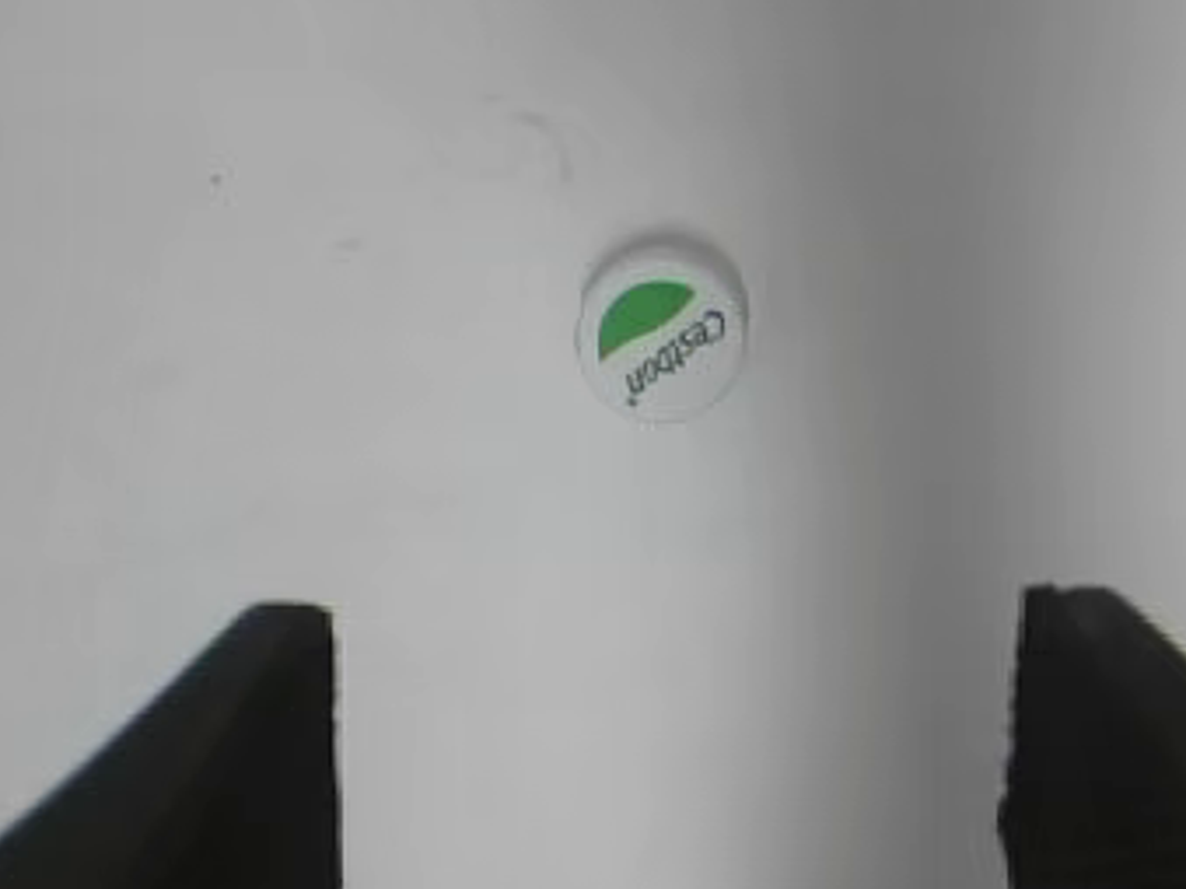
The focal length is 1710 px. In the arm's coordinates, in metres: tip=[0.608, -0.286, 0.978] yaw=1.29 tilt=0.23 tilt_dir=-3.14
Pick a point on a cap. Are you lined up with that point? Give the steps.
Cap: at (659, 330)
Going straight down, the gripper lands at: (725, 300)
Offset right in the picture ≈ -0.012 m
Offset up in the picture ≈ -0.006 m
Picture right, in the arm's axes = (cos(yaw), sin(yaw)) = (cos(1.29), sin(1.29)) = (0.277, 0.961)
Picture up, in the arm's axes = (-sin(yaw), cos(yaw)) = (-0.961, 0.277)
Move = offset right * picture right + offset up * picture up = -0.012 * (0.277, 0.961) + (-0.006) * (-0.961, 0.277) = (0.002, -0.013) m
New position = tip + move = (0.608, -0.286) + (0.002, -0.013) = (0.610, -0.299) m
Distance to move = sqrt(0.002^2 + (-0.013)^2) = 0.013 m
Lined up (within 0.02 m)? 0.013 < 0.02, so yes
